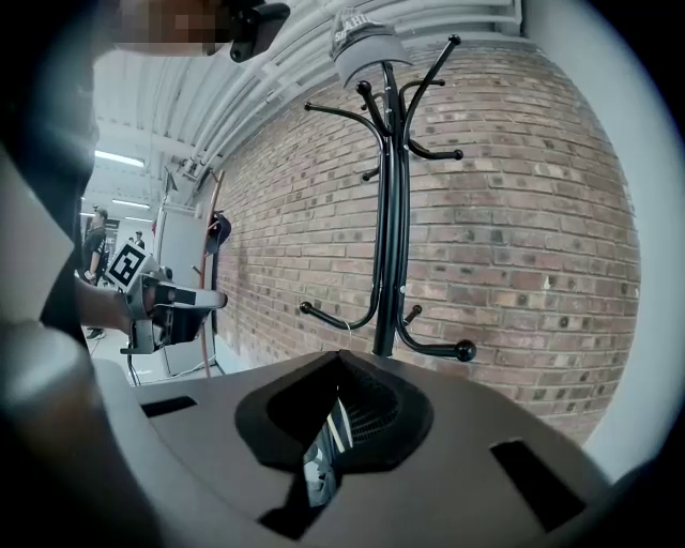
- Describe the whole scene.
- A black metal coat rack with curved hooks stands in front of a brick wall, with a cap on top. On the left, another gripper device with a black and white square marker is visible, and people stand in the background. The ceiling is white with exposed pipes and strip lights.
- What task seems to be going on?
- Someone seems to be hanging up a cap or taking one down using hand-held grippers.
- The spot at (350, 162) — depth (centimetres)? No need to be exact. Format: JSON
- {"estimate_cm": 64}
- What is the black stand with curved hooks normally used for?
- Hanging coats and hats
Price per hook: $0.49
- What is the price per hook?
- $0.49
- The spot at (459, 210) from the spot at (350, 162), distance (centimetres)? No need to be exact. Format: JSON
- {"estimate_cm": 49}
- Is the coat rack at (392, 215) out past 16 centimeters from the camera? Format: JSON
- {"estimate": true}
